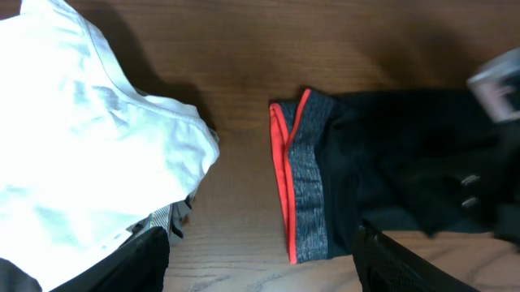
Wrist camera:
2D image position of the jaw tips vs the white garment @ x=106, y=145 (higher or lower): lower
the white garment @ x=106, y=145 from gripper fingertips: 202 millimeters
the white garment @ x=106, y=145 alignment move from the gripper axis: left: 140 millimeters and down: 32 millimeters
